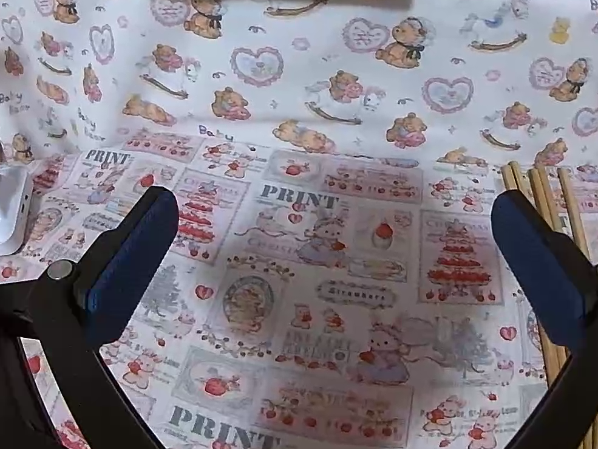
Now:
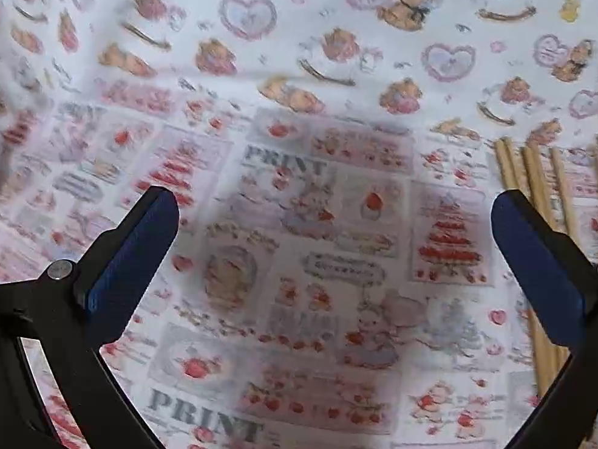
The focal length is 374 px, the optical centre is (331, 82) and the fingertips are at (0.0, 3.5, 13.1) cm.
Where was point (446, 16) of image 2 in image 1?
[441, 51]
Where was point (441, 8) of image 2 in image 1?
[435, 44]
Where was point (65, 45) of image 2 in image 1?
[89, 97]
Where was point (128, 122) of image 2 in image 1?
[151, 166]
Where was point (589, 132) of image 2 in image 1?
[595, 148]
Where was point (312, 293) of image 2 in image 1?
[327, 316]
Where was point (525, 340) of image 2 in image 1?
[536, 354]
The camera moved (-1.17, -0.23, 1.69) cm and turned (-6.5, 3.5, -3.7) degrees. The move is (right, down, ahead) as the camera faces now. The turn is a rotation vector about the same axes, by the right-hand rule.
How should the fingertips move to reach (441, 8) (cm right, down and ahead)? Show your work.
In image 1: (435, 44)
Lens distortion: too large to triangulate
Estimated depth ~ 21.5 cm
Right of the camera ~ 6.6 cm
Down from the camera ~ -4.5 cm
Offset = (right, down, depth) - fingertips = (6.6, -4.5, 21.5) - (0.0, 3.5, 13.1) = (6.6, -8.0, 8.4) cm
If I closed now, would that point be between the fingertips? no
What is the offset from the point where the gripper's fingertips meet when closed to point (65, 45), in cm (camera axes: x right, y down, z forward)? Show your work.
In image 1: (89, 97)
Lens distortion: too large to triangulate
Estimated depth ~ 24.3 cm
Right of the camera ~ -21.4 cm
Down from the camera ~ -2.9 cm
Offset = (right, down, depth) - fingertips = (-21.4, -2.9, 24.3) - (0.0, 3.5, 13.1) = (-21.4, -6.4, 11.2) cm
If I closed now, would that point be between the fingertips? no
